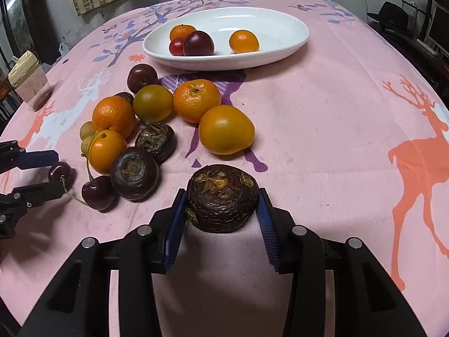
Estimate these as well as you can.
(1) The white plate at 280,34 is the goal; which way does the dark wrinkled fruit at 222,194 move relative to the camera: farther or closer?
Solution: farther
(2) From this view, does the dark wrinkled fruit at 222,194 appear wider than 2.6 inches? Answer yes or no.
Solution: no
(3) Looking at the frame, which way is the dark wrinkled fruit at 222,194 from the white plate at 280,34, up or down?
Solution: down
